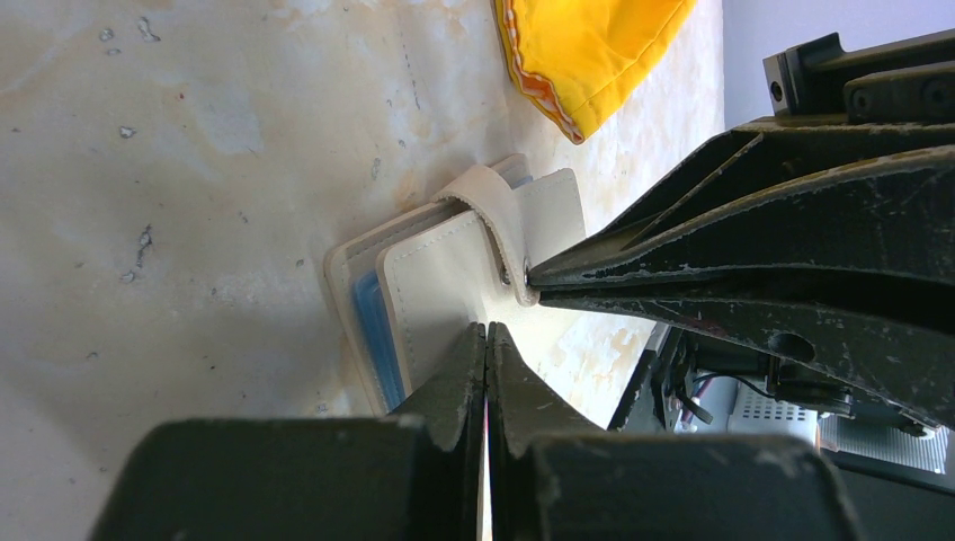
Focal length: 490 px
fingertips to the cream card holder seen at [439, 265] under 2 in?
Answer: Yes
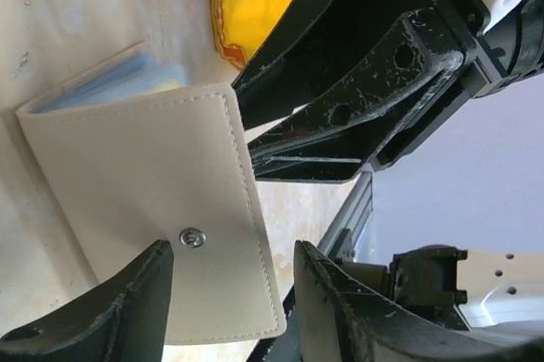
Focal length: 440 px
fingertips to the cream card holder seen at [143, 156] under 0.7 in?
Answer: No
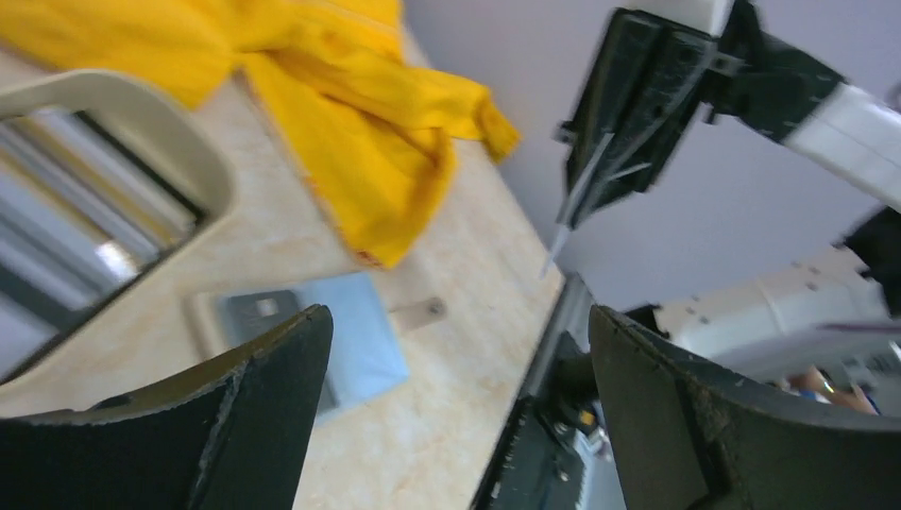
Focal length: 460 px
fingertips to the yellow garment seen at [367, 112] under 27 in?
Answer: Yes
